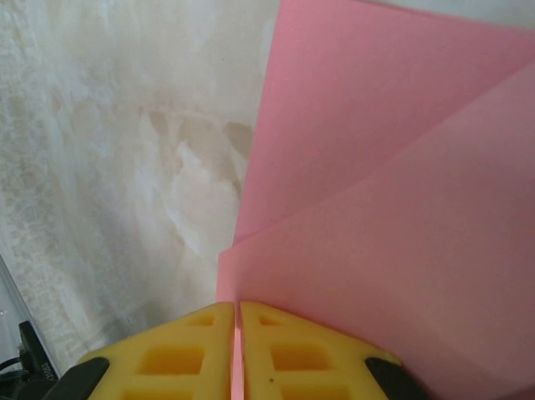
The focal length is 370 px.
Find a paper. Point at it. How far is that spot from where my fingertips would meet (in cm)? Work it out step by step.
Where the fingertips would meet: pixel (239, 318), depth: about 9.3 cm
Paper: pixel (389, 195), depth: about 6.0 cm
Ahead = object depth - fingertip depth = 6.0 - 9.3 = -3.3 cm
Right of the fingertips: about 2.4 cm
Down from the fingertips: about -3.3 cm
Distance = sqrt(ahead^2 + right^2 + down^2) = sqrt((-3.3)^2 + 2.4^2 + (-3.3)^2) = 5.2 cm
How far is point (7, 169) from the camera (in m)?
0.30
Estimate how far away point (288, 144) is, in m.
0.07
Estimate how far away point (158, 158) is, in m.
0.11
